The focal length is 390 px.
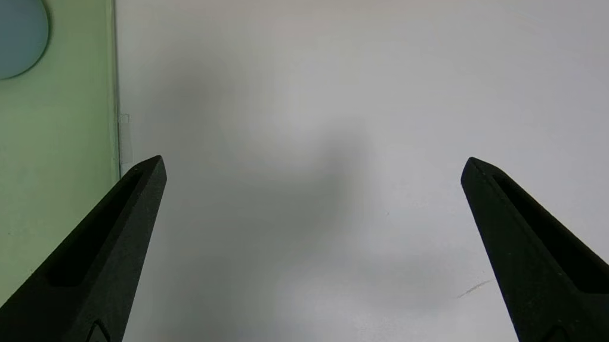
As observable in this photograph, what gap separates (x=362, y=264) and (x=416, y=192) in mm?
53

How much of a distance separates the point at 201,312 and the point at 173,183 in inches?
3.07

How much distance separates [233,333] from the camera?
216 millimetres

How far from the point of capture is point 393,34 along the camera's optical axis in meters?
0.24

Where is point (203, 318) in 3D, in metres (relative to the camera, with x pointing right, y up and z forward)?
(-0.059, -0.086, 0.217)

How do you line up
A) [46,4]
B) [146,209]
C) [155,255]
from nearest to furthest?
1. [146,209]
2. [155,255]
3. [46,4]

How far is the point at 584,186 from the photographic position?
0.23 meters

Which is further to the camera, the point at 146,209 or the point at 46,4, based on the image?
the point at 46,4

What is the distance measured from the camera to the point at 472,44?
24.5 cm

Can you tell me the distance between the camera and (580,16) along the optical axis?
24.8 cm

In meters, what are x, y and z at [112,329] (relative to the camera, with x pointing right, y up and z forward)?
(-0.039, -0.032, 0.074)

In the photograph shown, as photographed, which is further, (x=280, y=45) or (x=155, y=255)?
(x=280, y=45)

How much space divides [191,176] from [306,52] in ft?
0.34

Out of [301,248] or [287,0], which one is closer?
[301,248]

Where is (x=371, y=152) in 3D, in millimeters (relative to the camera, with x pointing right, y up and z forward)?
(39, 11, 233)

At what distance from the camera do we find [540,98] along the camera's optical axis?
0.24 meters

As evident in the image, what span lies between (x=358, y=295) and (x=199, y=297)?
92mm

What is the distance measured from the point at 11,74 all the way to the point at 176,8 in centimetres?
11.0

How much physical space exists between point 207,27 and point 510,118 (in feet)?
0.63

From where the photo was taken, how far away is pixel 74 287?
0.07m

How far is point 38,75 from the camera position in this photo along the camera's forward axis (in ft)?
0.77

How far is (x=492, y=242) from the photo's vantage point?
0.334 feet

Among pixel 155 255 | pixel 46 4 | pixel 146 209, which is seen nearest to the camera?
pixel 146 209
